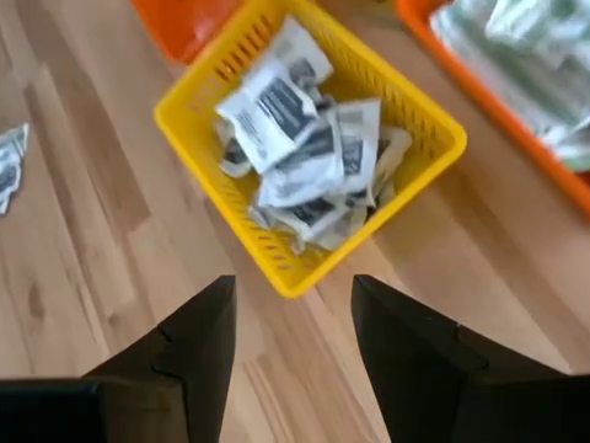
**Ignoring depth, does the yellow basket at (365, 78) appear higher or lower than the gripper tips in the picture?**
In the picture, the yellow basket at (365, 78) appears higher than the gripper tips.

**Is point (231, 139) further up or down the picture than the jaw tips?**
In the picture, point (231, 139) appears further up.

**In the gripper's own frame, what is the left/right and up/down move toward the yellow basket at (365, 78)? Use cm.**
You'd move 4.7 centimetres to the right and 5.3 centimetres up.

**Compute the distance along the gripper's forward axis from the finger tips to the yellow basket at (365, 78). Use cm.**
Close to 13.6 centimetres.

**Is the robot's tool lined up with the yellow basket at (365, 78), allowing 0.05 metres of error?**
no

